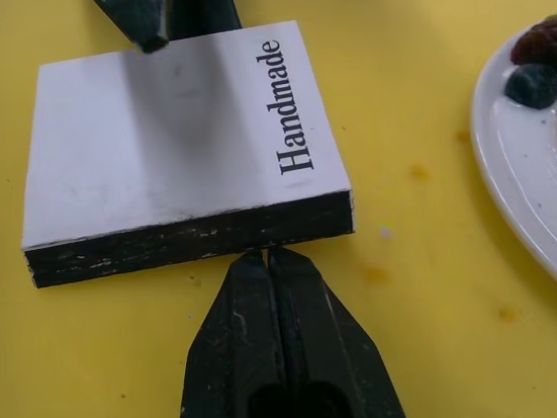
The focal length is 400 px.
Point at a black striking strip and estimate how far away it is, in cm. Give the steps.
Location: (194, 240)
Opposite edges: (29, 268), (350, 211)
Apparent span = sqrt((350 - 29)**2 + (268 - 211)**2) = 326 px
True span ~ 8.3 cm
Distance = focal length * true span / apparent span = 400 * 8.3 / 326 = 10.2 cm
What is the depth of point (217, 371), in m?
0.063
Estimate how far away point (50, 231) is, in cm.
9.9
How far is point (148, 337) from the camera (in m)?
0.098
